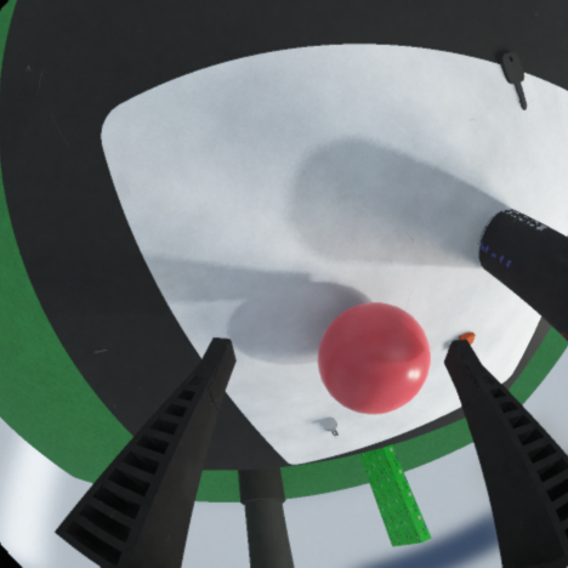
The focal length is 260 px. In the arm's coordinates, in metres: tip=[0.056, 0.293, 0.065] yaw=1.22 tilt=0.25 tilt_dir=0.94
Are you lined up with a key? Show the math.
Key: pixel (513, 74)
Going straight down, the gripper lands at: (319, 293)
Offset right in the image: about 0.130 m
Offset up in the image: about 0.153 m
Image right, in the arm's axes = (cos(yaw), sin(yaw)) = (cos(1.22), sin(1.22)) = (0.344, 0.939)
Image up, in the arm's axes = (-sin(yaw), cos(yaw)) = (-0.939, 0.344)
Move = offset right * image right + offset up * image up = 0.130 * (0.344, 0.939) + 0.153 * (-0.939, 0.344) = (-0.099, 0.175) m
New position = tip + move = (0.056, 0.293) + (-0.099, 0.175) = (-0.043, 0.468) m
Length of the move = sqrt((-0.099)^2 + 0.175^2) = 0.201 m
Lined up (within 0.02 m)? 0.201 >= 0.02, so no
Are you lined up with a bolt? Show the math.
Bolt: pixel (330, 425)
Going straight down, the gripper lands at: (319, 293)
Offset right in the image: about 0.010 m
Offset up in the image: about -0.153 m
Image right, in the arm's axes = (cos(yaw), sin(yaw)) = (cos(1.22), sin(1.22)) = (0.344, 0.939)
Image up, in the arm's axes = (-sin(yaw), cos(yaw)) = (-0.939, 0.344)
Move = offset right * image right + offset up * image up = 0.010 * (0.344, 0.939) + (-0.153) * (-0.939, 0.344) = (0.147, -0.043) m
New position = tip + move = (0.056, 0.293) + (0.147, -0.043) = (0.203, 0.250) m
Length of the move = sqrt(0.147^2 + (-0.043)^2) = 0.153 m
Lined up (within 0.02 m)? 0.153 >= 0.02, so no
